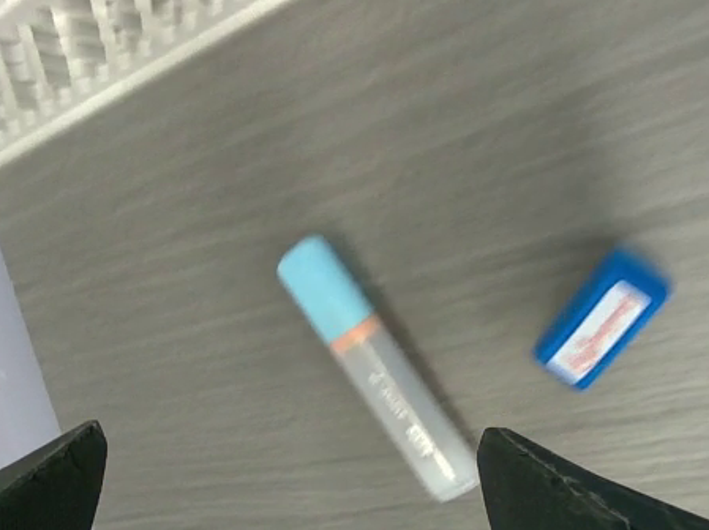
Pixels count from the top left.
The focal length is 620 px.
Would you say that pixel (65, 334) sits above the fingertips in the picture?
Yes.
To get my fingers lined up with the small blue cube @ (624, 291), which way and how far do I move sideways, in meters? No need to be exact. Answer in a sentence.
Measured left/right from the fingertips, the small blue cube @ (624, 291) sits 0.09 m right.
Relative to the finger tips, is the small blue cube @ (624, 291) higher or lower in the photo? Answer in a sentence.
The small blue cube @ (624, 291) is higher in the photo.
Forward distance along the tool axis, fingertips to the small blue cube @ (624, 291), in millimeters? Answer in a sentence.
Along where the gripper points, the separation between its tips and the small blue cube @ (624, 291) is 38 mm.
